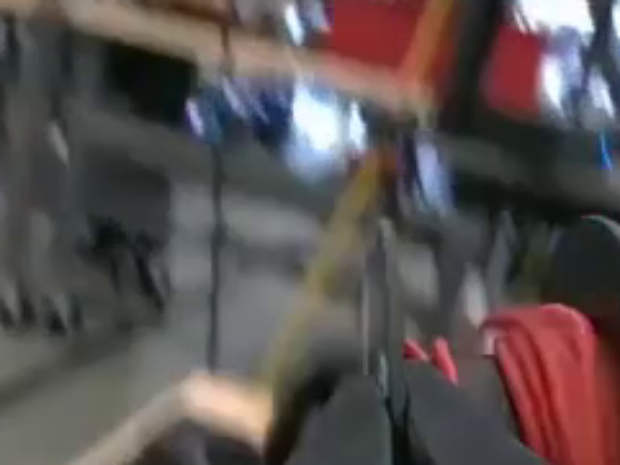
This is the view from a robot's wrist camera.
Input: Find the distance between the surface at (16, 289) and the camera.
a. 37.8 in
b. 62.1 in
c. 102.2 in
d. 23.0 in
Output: c
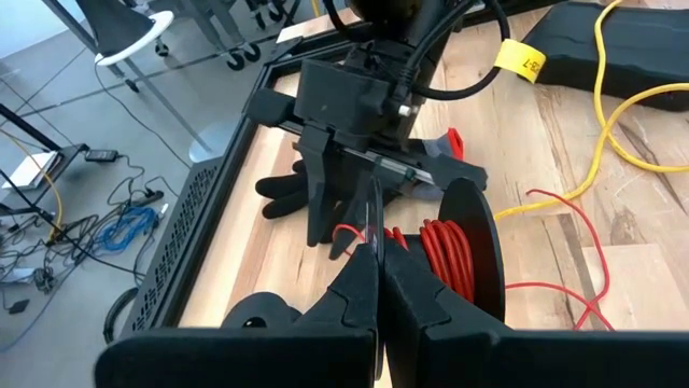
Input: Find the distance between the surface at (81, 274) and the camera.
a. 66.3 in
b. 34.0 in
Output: a
